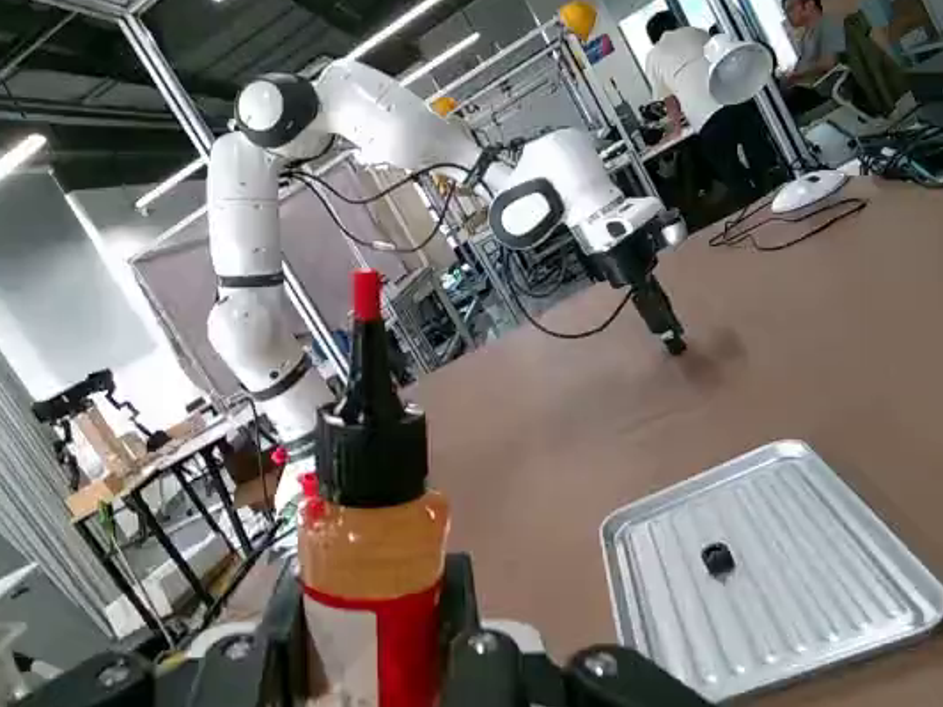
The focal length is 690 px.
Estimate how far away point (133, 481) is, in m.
3.199
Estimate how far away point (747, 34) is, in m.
1.276
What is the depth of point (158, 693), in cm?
10.5
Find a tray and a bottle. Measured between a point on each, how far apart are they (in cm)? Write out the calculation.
Tray: pixel (821, 590), depth ≈ 45.1 cm
Bottle: pixel (373, 532), depth ≈ 12.2 cm
Difference in the image plane ≈ 30.4 cm
Depth difference = 45.1 - 12.2 = 32.9 cm
Distance = √(difference in the image plane² + depth difference²) = √(30.4² + 32.9²) = 44.8 cm
